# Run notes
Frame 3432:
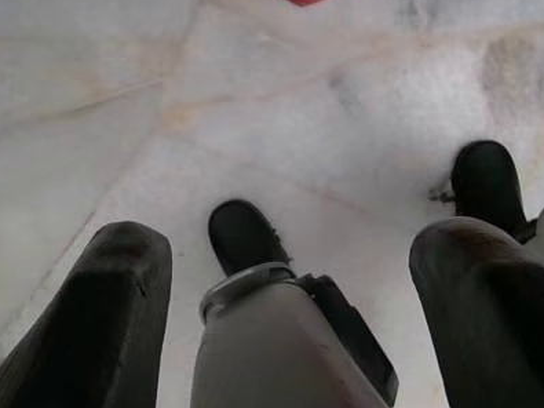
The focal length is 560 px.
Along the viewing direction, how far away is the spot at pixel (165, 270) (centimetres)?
About 9.8cm
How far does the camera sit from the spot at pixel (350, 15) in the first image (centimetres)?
About 62.2cm
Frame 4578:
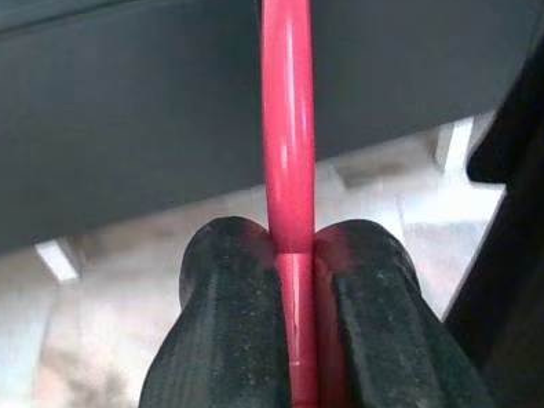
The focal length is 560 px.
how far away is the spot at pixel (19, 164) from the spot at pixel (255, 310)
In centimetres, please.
About 67.0cm
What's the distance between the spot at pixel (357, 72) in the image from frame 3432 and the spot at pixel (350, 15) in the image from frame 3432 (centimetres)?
About 6.1cm
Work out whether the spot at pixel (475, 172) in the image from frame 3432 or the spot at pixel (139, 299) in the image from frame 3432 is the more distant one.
The spot at pixel (475, 172) in the image from frame 3432
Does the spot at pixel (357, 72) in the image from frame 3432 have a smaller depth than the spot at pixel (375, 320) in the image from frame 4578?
No
